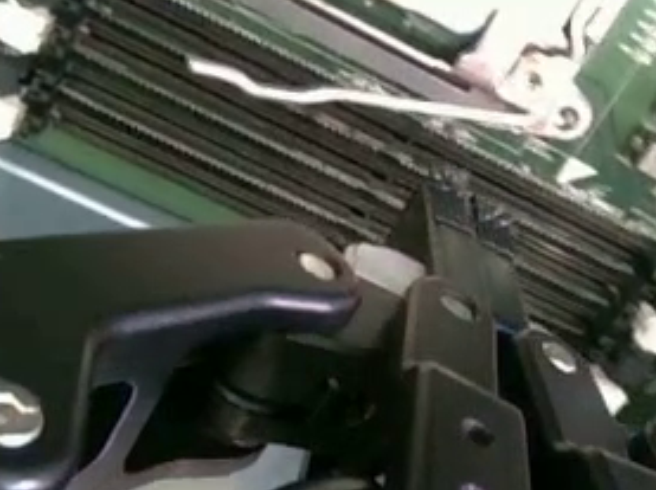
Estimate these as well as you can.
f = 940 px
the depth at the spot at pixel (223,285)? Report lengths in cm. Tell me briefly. The spot at pixel (223,285) has a depth from the camera of 10.1 centimeters.
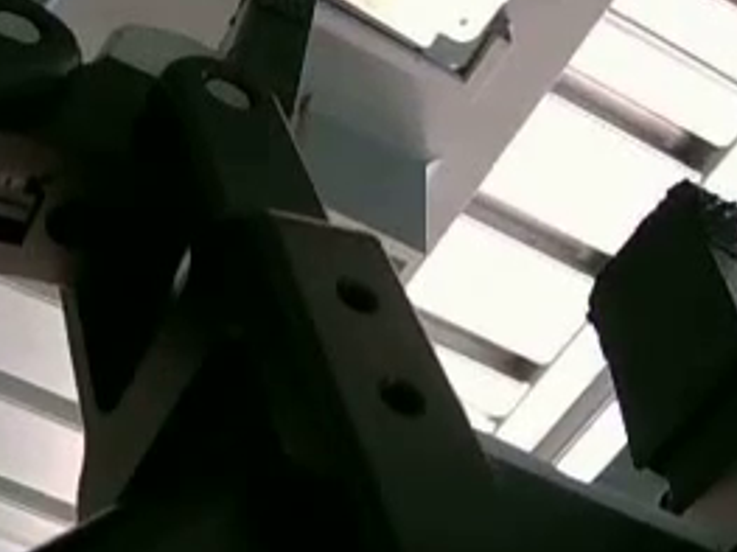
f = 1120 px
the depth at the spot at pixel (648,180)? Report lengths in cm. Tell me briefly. The spot at pixel (648,180) has a depth from the camera of 27.7 centimeters.
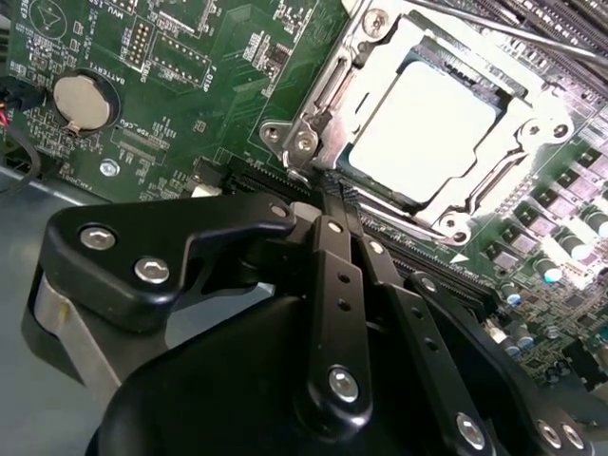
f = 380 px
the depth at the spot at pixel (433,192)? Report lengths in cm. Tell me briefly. The spot at pixel (433,192) has a depth from the camera of 14.9 centimeters.
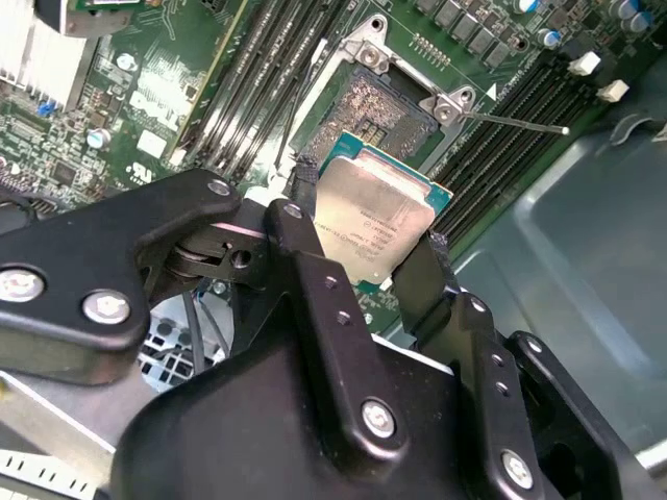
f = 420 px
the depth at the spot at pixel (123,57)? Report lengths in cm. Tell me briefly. The spot at pixel (123,57) has a depth from the camera of 20.0 centimeters.
